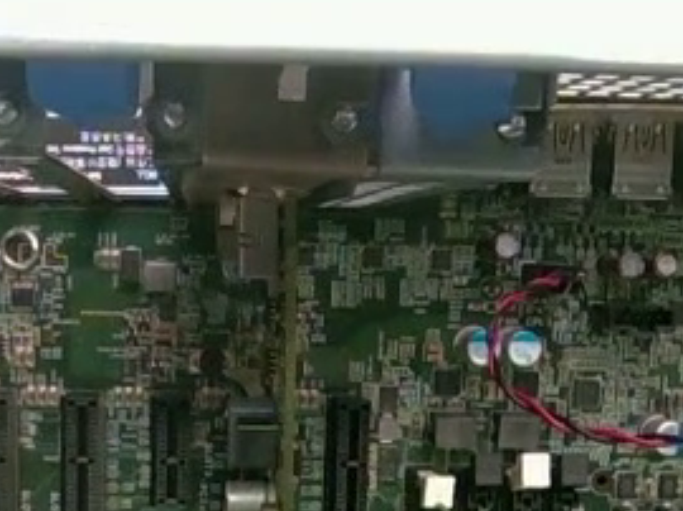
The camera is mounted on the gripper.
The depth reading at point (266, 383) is 9.1 in.
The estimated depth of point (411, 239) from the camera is 9.3 in.
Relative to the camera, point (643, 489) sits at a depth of 9.6 in.
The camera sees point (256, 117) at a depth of 4.8 in.
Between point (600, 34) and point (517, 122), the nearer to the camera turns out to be point (600, 34).
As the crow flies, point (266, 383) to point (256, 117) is 4.7 in.
